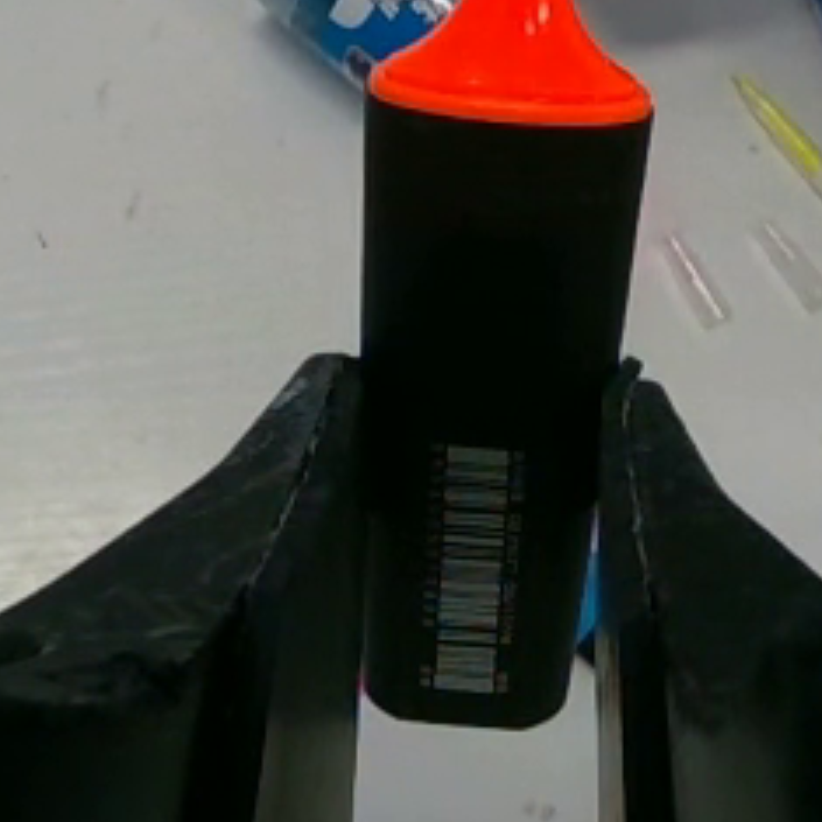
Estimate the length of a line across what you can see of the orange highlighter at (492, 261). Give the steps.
Real span ≈ 2.6 cm
Edge pixels: (365, 247), (626, 276)
Span in pixels = √((626 − 365)² + (276 − 247)²) = 263 px
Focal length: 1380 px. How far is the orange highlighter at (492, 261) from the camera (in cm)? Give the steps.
Distance = focal length × real span ÷ span in pixels = 1380 × 2.6 ÷ 263 = 13.6 cm
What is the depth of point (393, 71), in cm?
12.9
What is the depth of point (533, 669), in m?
0.151
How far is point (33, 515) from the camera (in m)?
0.380
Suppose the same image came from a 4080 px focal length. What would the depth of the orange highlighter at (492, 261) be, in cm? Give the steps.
Distance = focal length × real span ÷ span in pixels = 4080 × 2.6 ÷ 263 = 40.3 cm
